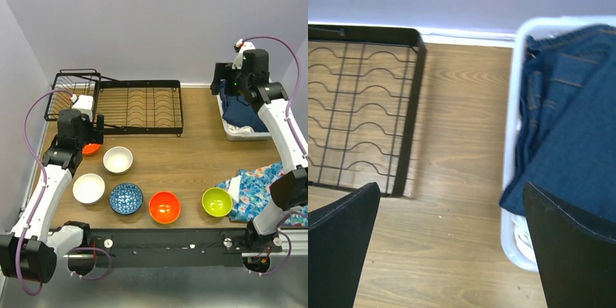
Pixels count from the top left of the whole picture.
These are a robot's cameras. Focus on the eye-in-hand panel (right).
What's the along-axis gap between the gripper tips and the white tub at x=510, y=161 (centimeters)? Leave out the unit. -> 12.4
In 3D, how far are the fingertips from the rack at x=336, y=116 (centimeters)? Leave out the unit. -> 42.1
How far left or right should I steer the arm to line up with the white tub at x=510, y=161 (centimeters)? -> right by 7.3
